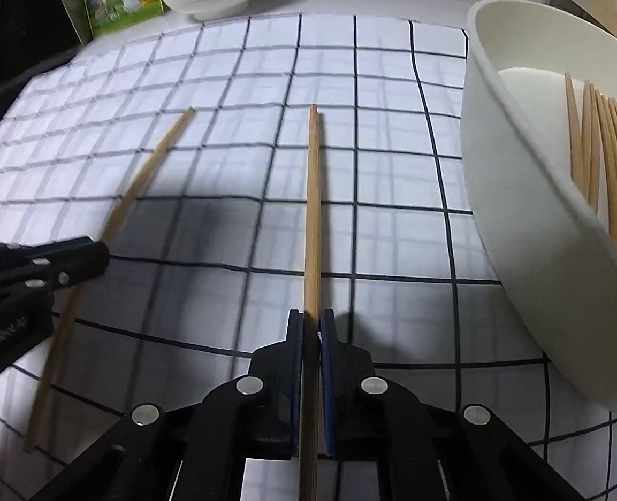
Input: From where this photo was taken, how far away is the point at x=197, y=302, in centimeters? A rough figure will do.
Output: It's about 14 centimeters away.
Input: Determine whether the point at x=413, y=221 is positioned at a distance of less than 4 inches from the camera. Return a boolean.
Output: false
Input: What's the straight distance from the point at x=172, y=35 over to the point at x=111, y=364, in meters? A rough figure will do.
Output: Looks like 0.29 meters.
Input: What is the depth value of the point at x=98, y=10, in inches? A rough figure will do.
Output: 12 inches.
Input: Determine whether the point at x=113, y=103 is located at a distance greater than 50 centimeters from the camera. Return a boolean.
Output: false
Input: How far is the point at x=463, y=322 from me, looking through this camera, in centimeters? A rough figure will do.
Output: Depth: 13 centimeters.
